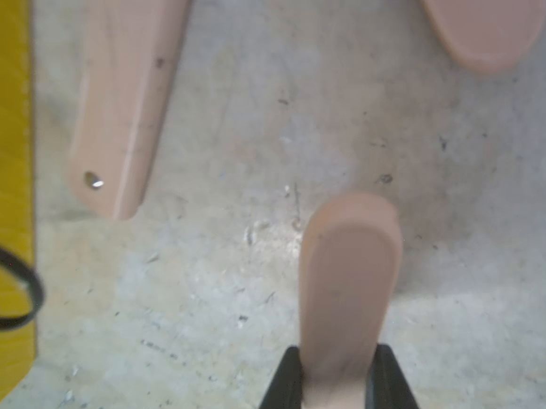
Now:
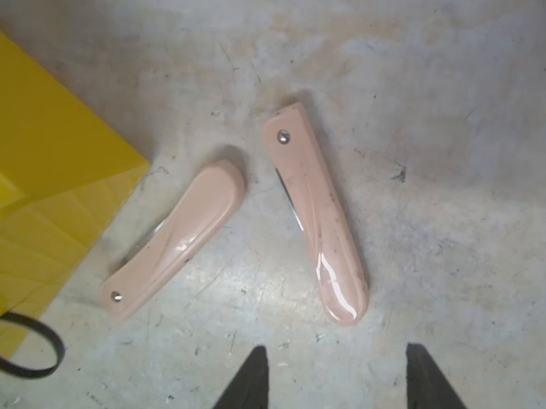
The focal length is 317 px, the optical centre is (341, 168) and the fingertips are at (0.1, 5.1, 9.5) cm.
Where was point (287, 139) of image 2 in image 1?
out of view
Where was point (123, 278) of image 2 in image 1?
[86, 146]
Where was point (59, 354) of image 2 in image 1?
[35, 288]
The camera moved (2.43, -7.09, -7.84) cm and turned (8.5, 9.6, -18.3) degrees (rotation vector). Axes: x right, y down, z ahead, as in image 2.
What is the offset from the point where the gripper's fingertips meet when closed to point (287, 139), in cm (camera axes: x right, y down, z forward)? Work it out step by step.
Match in image 1: out of view, so can't triangulate
Depth: about 14.1 cm
Right of the camera = (x - centre x) * depth / focal length = (287 - 341) * 14.1 / 317 = -2.4 cm
Down from the camera = (y - centre y) * depth / focal length = (139 - 168) * 14.1 / 317 = -1.3 cm
Offset = (right, down, depth) - fingertips = (-2.4, -1.3, 14.1) - (0.1, 5.1, 9.5) = (-2.5, -6.4, 4.6) cm
Between the fingers? no
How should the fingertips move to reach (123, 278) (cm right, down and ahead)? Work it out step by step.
Match in image 1: (86, 146)
Lens distortion: small
With the camera's turn undone = (86, 146) rotated by (-8.5, -9.6, 18.3) degrees = (8, 93)
Shift in y = 93 - 278 = -185 px
Pixels from centre = 93 - 168 = -75 px
Depth = (focal length * move down - pixels from centre * move ahead) / shift = (317 * (-7.09) - (-75) * (-7.84)) / (-185) = (-2247.53 - 588) / (-185) = -2835.53 / (-185) = 15.3 cm
Right of the camera: about -10.5 cm
Down from the camera: about 5.0 cm
Offset = (right, down, depth) - fingertips = (-10.5, 5.0, 15.3) - (0.1, 5.1, 9.5) = (-10.6, -0.1, 5.8) cm
Between the fingers? no
